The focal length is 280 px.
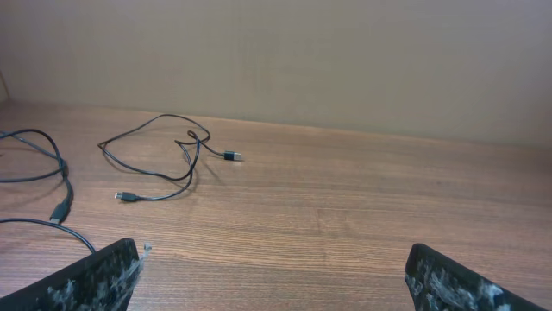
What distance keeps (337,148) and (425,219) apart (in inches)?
8.41

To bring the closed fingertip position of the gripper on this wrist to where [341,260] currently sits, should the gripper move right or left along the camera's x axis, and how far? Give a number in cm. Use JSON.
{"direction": "right", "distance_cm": 7.4}

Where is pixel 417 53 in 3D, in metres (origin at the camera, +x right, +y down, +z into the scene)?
(0.285, -0.210, 0.563)

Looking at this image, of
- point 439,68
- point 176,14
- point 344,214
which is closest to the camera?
point 344,214

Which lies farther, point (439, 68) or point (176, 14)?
point (439, 68)

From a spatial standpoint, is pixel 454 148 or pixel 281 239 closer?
pixel 281 239

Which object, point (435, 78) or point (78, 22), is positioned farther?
point (435, 78)

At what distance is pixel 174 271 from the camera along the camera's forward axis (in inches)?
11.04

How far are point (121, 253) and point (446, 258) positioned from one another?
3.78 inches

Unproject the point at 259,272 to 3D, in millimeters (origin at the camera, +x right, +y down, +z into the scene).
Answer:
(-18, 120, 290)

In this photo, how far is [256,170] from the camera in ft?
1.490

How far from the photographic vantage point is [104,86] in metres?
0.591

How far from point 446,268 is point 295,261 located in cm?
24.9

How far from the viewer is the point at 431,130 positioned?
0.650 meters

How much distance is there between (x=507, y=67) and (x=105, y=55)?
82.9 centimetres

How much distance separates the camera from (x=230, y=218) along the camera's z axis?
355 millimetres

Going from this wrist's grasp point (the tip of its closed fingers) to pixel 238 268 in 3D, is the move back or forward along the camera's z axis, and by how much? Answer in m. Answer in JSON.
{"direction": "forward", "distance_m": 0.197}

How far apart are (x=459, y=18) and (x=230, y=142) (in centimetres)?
49.9

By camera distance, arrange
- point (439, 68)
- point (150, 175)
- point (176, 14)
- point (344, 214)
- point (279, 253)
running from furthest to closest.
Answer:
point (439, 68) → point (176, 14) → point (150, 175) → point (344, 214) → point (279, 253)

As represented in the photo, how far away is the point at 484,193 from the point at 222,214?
433 millimetres

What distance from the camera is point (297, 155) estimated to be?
1.673 feet

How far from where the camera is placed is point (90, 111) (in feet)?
1.910

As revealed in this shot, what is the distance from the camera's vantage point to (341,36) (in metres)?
0.548

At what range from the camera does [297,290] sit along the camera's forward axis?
27.7 centimetres

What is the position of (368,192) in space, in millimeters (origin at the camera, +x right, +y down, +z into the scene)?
(144, 56, 436)

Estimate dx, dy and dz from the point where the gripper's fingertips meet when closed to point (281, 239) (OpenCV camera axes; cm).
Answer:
(0.7, 6.5, 23.7)

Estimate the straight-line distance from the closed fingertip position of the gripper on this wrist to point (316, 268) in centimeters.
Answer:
22.8
